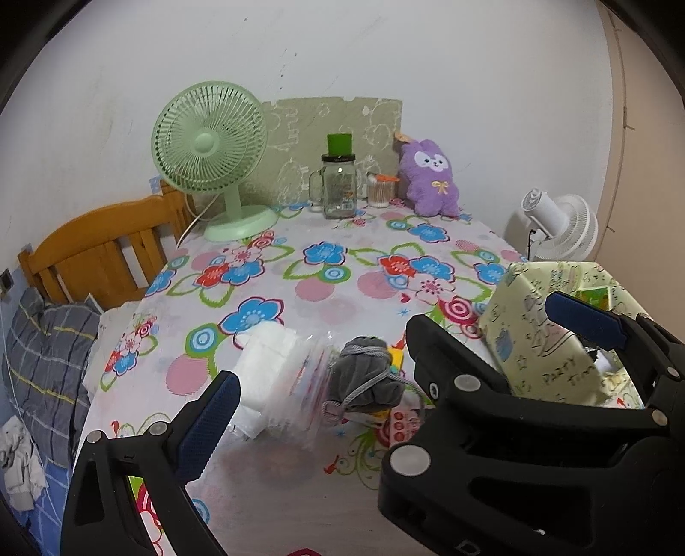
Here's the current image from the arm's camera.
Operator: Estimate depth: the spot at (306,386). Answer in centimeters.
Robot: 19.2 cm
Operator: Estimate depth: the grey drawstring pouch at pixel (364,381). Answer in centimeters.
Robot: 18.2 cm
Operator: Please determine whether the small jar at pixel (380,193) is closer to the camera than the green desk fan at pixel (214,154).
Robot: no
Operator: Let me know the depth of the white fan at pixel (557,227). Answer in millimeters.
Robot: 608 mm
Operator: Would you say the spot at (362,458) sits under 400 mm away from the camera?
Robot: yes
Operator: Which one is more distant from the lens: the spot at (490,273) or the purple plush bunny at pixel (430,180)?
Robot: the purple plush bunny at pixel (430,180)
